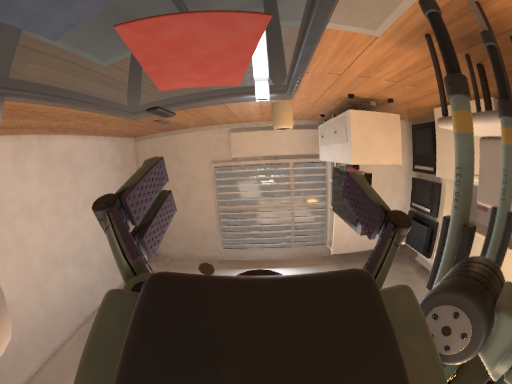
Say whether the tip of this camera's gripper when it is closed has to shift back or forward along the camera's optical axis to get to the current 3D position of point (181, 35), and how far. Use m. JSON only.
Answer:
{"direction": "forward", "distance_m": 0.073}

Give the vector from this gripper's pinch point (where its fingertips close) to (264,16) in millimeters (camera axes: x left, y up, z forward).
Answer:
(-10, 212, 50)

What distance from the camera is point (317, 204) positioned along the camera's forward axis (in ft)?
11.845

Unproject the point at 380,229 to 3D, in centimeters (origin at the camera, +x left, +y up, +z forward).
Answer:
(-7.0, -2.1, 9.7)

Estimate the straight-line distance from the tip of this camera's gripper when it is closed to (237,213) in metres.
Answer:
3.614

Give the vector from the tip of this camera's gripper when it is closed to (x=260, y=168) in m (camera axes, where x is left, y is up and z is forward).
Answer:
(-0.080, 0.413, 3.440)

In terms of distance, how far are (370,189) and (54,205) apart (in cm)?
317.7

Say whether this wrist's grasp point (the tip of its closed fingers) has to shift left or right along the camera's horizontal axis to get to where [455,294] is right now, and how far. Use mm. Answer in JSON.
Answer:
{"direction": "right", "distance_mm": 199}

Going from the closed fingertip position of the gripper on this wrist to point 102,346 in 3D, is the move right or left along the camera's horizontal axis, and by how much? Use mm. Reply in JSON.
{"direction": "left", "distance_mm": 34}

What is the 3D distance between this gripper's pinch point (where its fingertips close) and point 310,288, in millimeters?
113

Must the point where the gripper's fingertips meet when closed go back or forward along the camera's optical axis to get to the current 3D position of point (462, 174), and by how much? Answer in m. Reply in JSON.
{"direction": "forward", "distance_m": 0.084}

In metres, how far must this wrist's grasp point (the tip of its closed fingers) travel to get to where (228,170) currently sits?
3.536

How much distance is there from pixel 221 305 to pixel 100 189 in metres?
3.732

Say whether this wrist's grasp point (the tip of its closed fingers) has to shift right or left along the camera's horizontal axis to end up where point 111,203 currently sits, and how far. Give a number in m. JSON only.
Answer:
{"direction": "left", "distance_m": 0.067}

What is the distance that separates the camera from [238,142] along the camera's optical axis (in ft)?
11.257

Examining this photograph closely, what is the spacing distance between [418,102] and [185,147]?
3799mm

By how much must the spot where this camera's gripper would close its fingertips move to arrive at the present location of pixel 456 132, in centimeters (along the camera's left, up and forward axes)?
(-35.1, 9.8, 8.4)

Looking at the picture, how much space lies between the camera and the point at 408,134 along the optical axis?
8.986 ft

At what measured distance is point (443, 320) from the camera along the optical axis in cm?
11.5

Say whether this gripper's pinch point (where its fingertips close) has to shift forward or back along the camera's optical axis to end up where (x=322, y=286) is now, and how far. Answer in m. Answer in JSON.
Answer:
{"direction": "back", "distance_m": 0.112}
